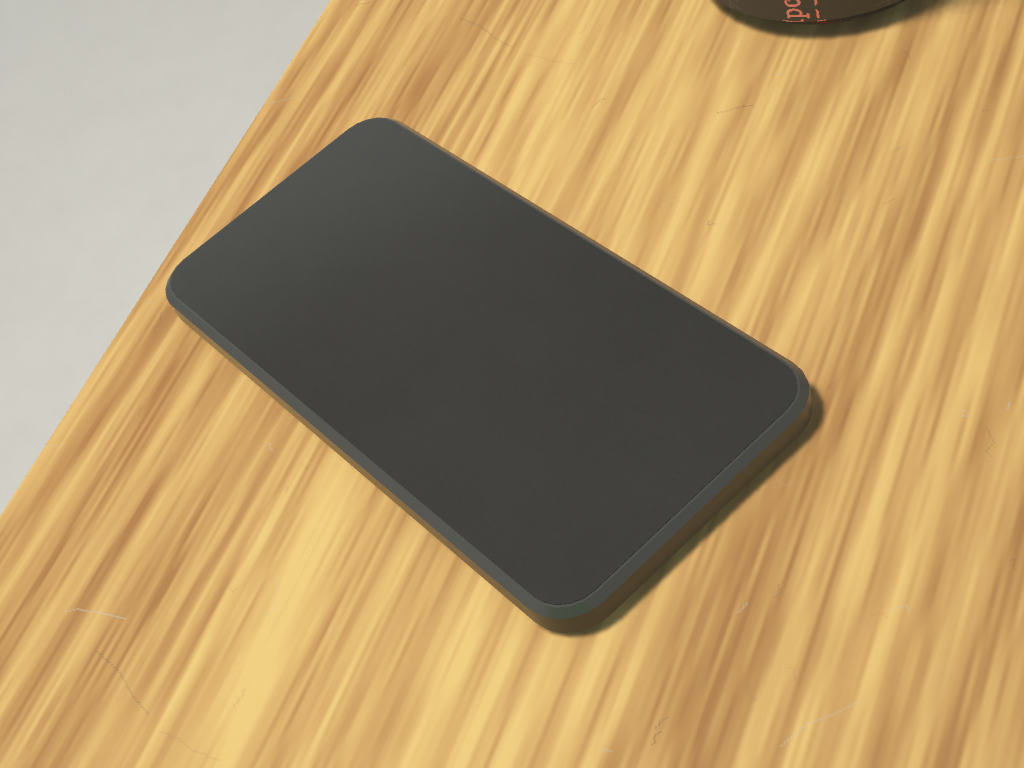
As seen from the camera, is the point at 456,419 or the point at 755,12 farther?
the point at 755,12

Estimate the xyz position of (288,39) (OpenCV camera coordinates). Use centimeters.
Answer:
(-20.6, -31.7, 152.7)

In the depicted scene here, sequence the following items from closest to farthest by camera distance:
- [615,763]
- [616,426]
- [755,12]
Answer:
1. [615,763]
2. [616,426]
3. [755,12]

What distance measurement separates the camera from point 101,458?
36.7cm

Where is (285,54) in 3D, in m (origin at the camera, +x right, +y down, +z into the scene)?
(-0.206, -0.300, 1.513)

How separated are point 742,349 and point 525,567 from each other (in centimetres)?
6.2

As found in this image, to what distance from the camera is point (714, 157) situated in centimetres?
37.5

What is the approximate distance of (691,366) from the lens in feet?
1.07

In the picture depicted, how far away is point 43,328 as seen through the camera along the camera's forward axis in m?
1.36

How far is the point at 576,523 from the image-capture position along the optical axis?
1.021ft

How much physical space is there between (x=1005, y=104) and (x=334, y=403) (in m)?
0.16

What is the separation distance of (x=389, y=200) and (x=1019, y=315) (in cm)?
14.3

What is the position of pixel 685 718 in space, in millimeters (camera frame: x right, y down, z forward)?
(30, 58, 289)

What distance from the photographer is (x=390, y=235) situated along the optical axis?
1.231ft

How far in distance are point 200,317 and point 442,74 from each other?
9.4cm

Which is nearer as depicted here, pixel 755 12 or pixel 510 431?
pixel 510 431

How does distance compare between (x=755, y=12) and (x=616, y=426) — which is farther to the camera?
(x=755, y=12)

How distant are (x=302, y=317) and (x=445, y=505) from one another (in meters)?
0.07

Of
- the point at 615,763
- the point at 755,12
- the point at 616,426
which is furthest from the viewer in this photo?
the point at 755,12

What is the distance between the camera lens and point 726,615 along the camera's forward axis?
0.983 ft

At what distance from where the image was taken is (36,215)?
146.3 centimetres

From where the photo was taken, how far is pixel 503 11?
1.410ft

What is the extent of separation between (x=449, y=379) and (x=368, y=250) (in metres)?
0.05
